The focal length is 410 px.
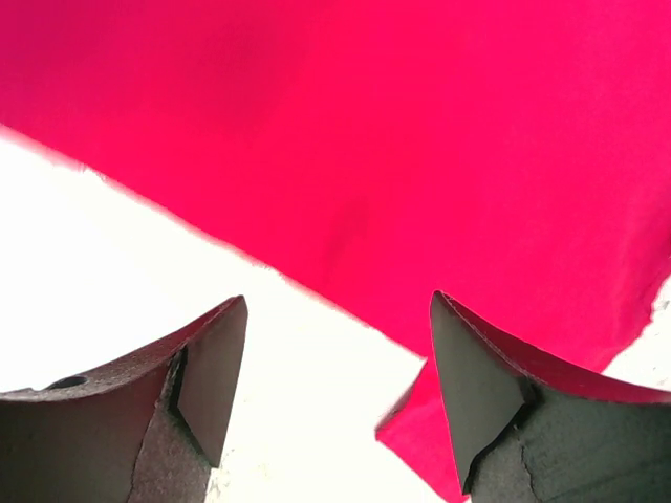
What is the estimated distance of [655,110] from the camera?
36.8 cm

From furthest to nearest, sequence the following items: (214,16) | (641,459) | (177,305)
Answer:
(177,305)
(214,16)
(641,459)

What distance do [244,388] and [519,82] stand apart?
31.1cm

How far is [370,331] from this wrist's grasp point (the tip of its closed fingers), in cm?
19.4

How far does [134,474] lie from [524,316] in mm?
386

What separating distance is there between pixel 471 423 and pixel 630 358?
0.509 metres

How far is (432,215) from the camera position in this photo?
0.318 m

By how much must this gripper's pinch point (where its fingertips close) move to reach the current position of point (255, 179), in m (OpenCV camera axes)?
(-0.053, -0.066, 0.113)

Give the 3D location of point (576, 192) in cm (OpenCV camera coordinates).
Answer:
(21.1, -5.5, 36.5)

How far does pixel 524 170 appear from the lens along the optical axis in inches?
13.23

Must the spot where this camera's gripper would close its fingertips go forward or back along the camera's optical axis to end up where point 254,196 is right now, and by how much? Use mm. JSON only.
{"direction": "forward", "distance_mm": 116}

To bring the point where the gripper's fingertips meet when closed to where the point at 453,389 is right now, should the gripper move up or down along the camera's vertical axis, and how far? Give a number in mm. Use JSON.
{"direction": "down", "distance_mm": 21}

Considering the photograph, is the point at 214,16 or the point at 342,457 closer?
the point at 214,16

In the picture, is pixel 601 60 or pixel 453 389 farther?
pixel 601 60

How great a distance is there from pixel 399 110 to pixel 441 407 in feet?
0.908

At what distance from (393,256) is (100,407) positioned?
0.270 m

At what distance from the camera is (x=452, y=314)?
12.1 centimetres

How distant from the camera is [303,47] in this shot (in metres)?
0.246

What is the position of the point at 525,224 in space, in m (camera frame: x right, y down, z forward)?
(0.160, -0.025, 0.355)

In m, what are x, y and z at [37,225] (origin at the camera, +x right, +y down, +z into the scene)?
(-0.171, -0.015, 0.229)

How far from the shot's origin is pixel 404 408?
0.379m

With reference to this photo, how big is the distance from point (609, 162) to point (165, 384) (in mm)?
414

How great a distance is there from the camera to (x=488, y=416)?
92mm

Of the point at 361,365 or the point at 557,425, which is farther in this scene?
the point at 361,365

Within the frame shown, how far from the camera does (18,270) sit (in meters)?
0.232

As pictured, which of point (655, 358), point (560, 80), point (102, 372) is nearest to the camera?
point (102, 372)

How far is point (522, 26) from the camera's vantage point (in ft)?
0.961
